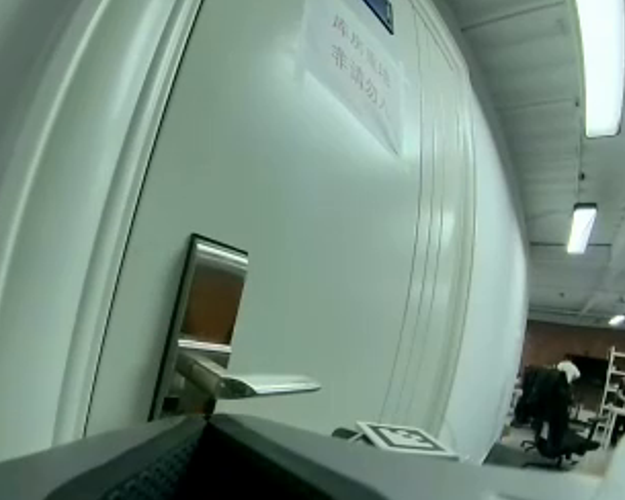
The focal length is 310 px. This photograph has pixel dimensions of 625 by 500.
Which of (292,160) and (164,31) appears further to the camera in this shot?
(292,160)

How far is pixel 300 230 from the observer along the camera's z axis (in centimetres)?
39.3

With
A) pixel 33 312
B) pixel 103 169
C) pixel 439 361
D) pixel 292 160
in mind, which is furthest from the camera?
pixel 439 361

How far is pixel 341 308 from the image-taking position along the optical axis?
1.536ft

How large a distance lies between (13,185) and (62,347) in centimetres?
12.7

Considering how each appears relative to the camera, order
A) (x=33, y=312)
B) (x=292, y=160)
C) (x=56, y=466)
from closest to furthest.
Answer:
(x=56, y=466)
(x=33, y=312)
(x=292, y=160)

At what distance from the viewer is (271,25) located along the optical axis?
35.7 cm

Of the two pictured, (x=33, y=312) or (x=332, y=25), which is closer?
(x=33, y=312)

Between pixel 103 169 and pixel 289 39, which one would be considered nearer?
pixel 103 169

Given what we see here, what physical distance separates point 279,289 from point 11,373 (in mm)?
287

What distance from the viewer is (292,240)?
0.38 meters

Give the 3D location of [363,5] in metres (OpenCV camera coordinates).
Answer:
(0.137, -0.480, 0.559)

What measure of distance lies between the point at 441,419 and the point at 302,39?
992 millimetres

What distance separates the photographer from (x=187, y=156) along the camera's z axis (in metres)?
0.27

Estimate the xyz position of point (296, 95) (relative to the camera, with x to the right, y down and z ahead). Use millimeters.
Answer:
(-12, -200, 388)

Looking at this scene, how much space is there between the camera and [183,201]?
266mm

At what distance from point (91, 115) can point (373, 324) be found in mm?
508

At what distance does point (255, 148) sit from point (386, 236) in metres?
0.31

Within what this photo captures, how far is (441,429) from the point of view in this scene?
893 mm

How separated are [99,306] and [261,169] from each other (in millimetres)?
225

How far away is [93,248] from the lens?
0.19 metres

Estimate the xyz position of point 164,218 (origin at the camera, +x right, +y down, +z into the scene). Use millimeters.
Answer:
(-128, -29, 251)

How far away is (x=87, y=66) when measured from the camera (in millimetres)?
171
